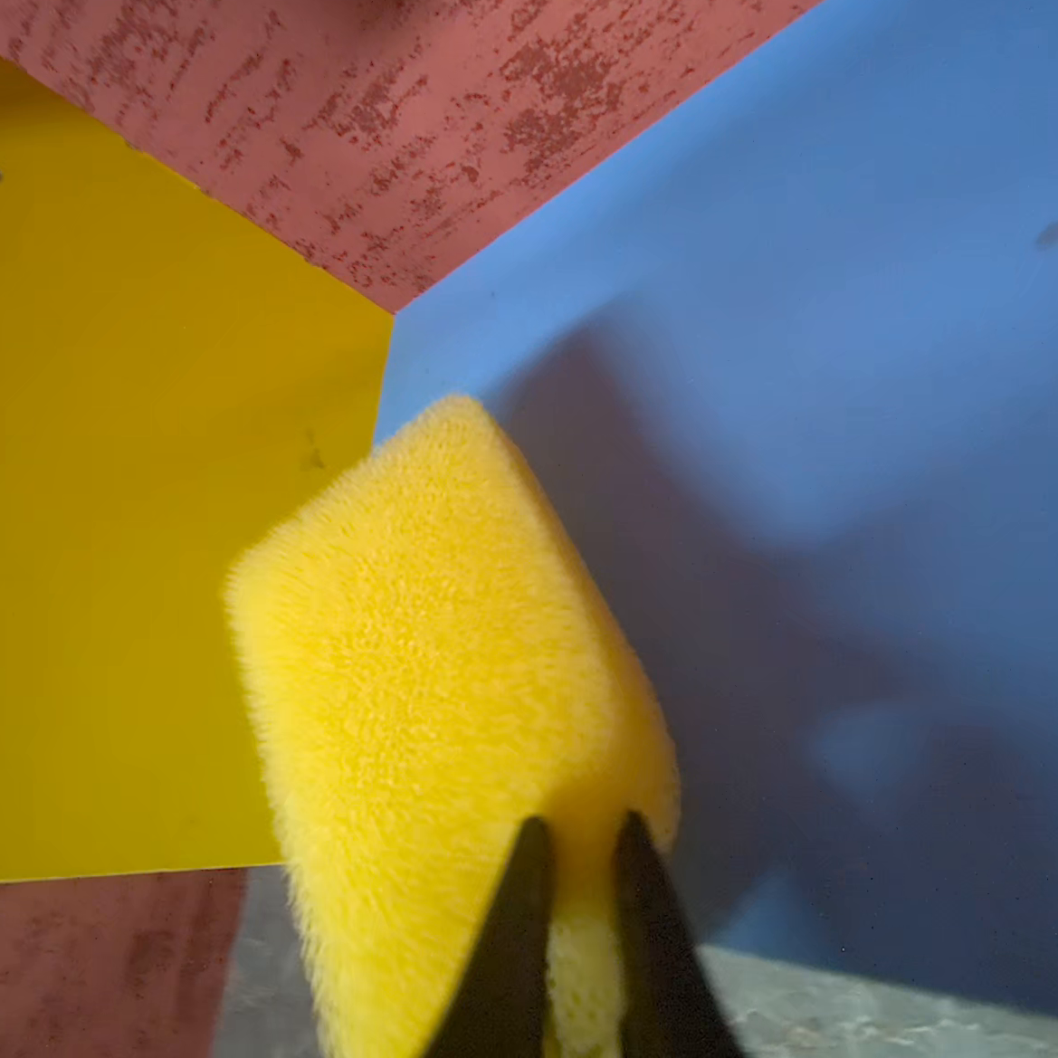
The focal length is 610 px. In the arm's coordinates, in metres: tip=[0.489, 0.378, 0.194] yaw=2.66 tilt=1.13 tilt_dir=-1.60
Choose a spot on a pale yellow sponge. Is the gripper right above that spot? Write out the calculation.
Pale yellow sponge: pixel (449, 693)
Going straight down, the gripper lands at: (566, 847)
Gap right in the picture ~ -0.020 m
Gap up in the picture ~ 0.023 m
Picture right, in the arm's axes = (cos(yaw), sin(yaw)) = (cos(2.66), sin(2.66)) = (-0.886, 0.463)
Picture up, in the arm's axes = (-sin(yaw), cos(yaw)) = (-0.463, -0.886)
Move = gap right * picture right + gap up * picture up = -0.020 * (-0.886, 0.463) + 0.023 * (-0.463, -0.886) = (0.007, -0.030) m
Goal = tip + move = (0.489, 0.378) + (0.007, -0.030) = (0.496, 0.348) m
Length of the move = sqrt(0.007**2 + (-0.030)**2) = 0.031 m
Lined up (within 0.02 m)? 0.031 >= 0.02, so no
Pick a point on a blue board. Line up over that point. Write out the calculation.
Blue board: pixel (961, 366)
Going straight down, the gripper lands at: (566, 847)
Gap right in the picture ~ 0.066 m
Gap up in the picture ~ 0.070 m
Picture right, in the arm's axes = (cos(yaw), sin(yaw)) = (cos(2.66), sin(2.66)) = (-0.886, 0.463)
Picture up, in the arm's axes = (-sin(yaw), cos(yaw)) = (-0.463, -0.886)
Move = gap right * picture right + gap up * picture up = 0.066 * (-0.886, 0.463) + 0.070 * (-0.463, -0.886) = (-0.091, -0.031) m
Goal = tip + move = (0.489, 0.378) + (-0.091, -0.031) = (0.398, 0.347) m
Length of the move = sqrt((-0.091)**2 + (-0.031)**2) = 0.096 m
Lined up to begin with (within 0.02 m)? 0.096 >= 0.02, so no
